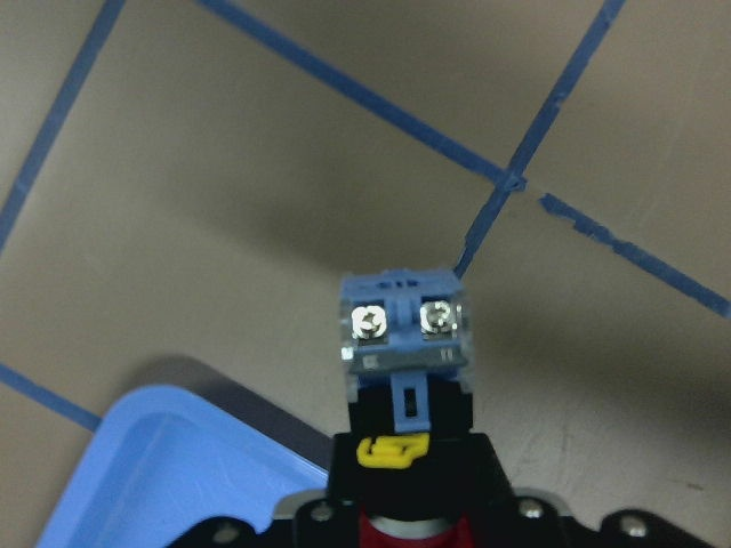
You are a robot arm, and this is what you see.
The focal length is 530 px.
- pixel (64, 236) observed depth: 32 centimeters.
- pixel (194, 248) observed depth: 33 centimeters.
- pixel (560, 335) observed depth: 33 centimeters.
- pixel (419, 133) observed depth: 32 centimeters.
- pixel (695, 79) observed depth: 31 centimeters.
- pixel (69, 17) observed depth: 31 centimeters.
